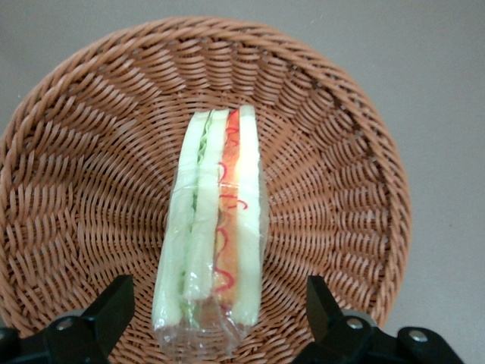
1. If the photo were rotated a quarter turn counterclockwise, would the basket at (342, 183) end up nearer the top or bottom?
Top
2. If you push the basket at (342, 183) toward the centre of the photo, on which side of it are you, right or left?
Right
